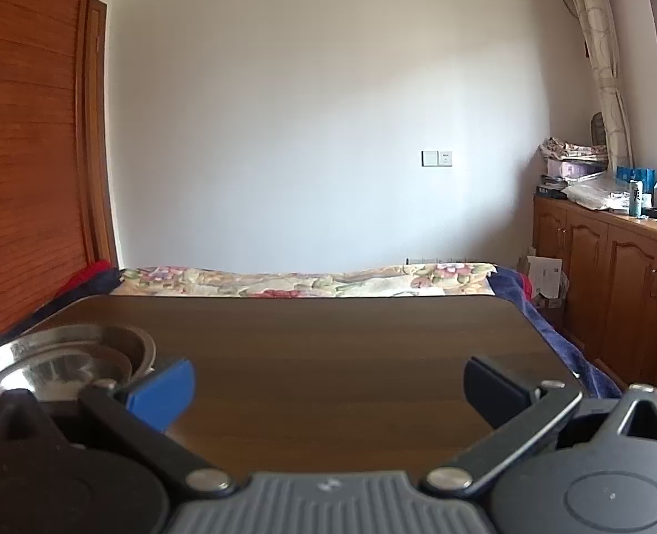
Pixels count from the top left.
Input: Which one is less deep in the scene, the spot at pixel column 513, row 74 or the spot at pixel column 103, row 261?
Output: the spot at pixel column 103, row 261
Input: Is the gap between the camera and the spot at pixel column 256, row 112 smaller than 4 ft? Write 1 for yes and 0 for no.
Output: 0
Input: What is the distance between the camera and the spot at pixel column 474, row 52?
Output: 6.3 ft
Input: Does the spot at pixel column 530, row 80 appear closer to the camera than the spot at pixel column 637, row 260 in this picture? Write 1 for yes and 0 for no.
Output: 0
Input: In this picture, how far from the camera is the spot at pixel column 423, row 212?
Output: 7.1 ft
